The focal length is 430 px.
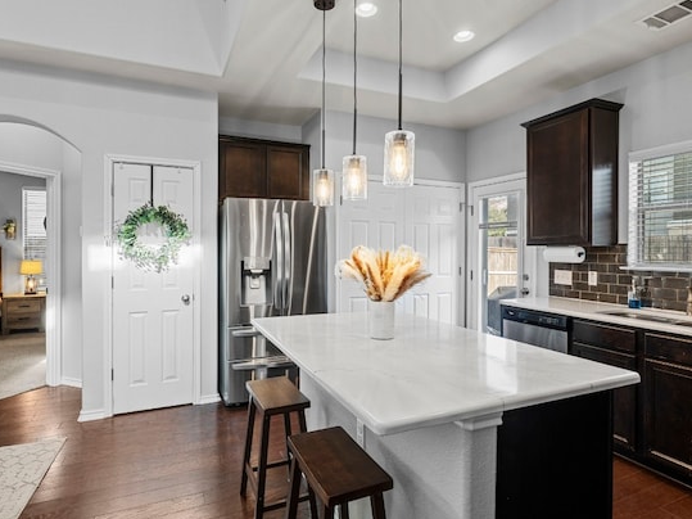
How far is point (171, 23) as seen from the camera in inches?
133

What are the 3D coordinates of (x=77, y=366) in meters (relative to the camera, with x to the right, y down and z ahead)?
(-2.73, 1.09, 4.36)

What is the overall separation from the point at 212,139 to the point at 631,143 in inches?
137

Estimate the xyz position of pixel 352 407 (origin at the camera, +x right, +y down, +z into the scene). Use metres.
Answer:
(0.02, 0.43, 1.24)

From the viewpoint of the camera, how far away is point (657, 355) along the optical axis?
8.54 ft

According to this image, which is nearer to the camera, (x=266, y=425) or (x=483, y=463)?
(x=483, y=463)

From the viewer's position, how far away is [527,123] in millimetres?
3761

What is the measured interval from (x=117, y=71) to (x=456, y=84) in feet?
9.63

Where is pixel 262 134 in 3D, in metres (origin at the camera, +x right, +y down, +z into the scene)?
(-0.95, -1.42, 4.92)

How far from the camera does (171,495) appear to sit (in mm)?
2431

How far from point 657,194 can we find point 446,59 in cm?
207

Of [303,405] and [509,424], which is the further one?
[303,405]

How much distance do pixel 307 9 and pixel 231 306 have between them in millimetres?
2405

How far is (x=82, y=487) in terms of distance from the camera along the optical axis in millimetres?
2501

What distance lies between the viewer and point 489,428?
4.29ft

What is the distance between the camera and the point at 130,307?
3663mm

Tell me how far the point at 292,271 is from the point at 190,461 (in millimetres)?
1799

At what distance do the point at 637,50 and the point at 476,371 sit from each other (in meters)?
2.95

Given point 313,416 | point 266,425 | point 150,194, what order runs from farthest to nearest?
point 150,194, point 313,416, point 266,425

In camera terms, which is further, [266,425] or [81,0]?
[81,0]

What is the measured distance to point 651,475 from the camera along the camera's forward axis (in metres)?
2.64

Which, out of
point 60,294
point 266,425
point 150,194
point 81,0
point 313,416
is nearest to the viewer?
point 266,425

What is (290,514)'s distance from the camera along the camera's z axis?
5.41 ft
